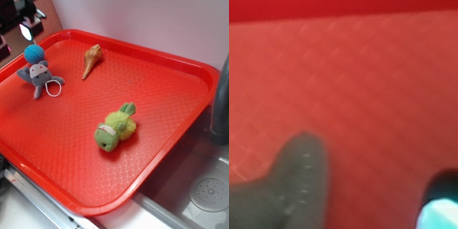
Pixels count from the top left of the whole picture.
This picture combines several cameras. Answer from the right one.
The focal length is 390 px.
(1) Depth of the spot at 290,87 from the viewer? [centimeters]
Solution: Around 17.3cm.
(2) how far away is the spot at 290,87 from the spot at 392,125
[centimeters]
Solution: Approximately 4.7cm.
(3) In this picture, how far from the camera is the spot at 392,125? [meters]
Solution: Close to 0.177m.
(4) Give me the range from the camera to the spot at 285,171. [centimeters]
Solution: Somewhere near 13.9cm.
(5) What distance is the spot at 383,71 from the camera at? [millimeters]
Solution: 182mm.
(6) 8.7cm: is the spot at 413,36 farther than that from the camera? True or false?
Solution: true
